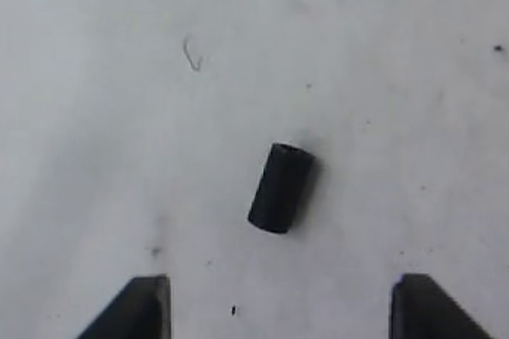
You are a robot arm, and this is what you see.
Q: What size is the smooth black cylindrical sleeve along its longest edge in centimeters? Roughly is fine. Use a full sentence.
A: Tip to tip, the smooth black cylindrical sleeve measures about 4cm.
Q: Which would the camera see as farther away: the smooth black cylindrical sleeve or the white table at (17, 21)? Use a full sentence.
A: Measured from the camera, the farther of the smooth black cylindrical sleeve and the white table is the white table.
Q: What gripper opening do I need for the smooth black cylindrical sleeve in centimeters? Roughly is fine. Use a full sentence.
A: Measured across, the smooth black cylindrical sleeve comes to 2cm.
Q: Work out how far the white table is from the smooth black cylindrical sleeve at (279, 188). (in centimeters) Roughly is fine. Use a full sentence.
A: The real-world distance between the white table and the smooth black cylindrical sleeve is approximately 22cm.
